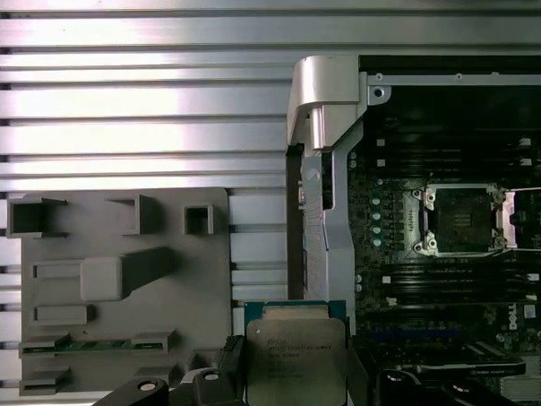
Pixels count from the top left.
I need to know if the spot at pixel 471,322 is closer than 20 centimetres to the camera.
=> No.
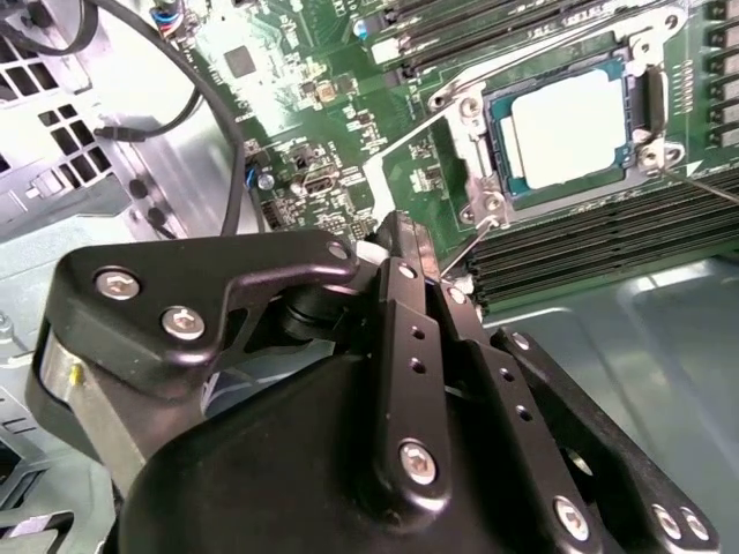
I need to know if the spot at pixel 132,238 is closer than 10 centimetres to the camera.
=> No.
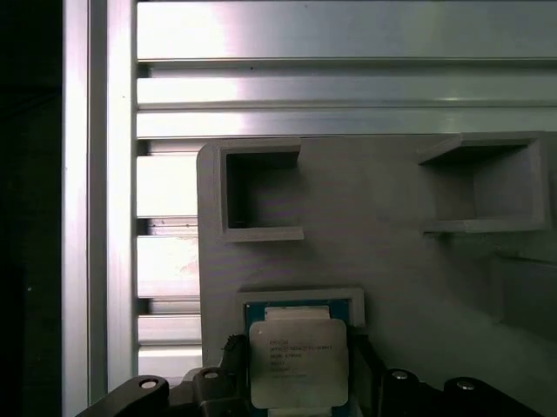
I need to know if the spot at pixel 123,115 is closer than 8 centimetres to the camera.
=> No.
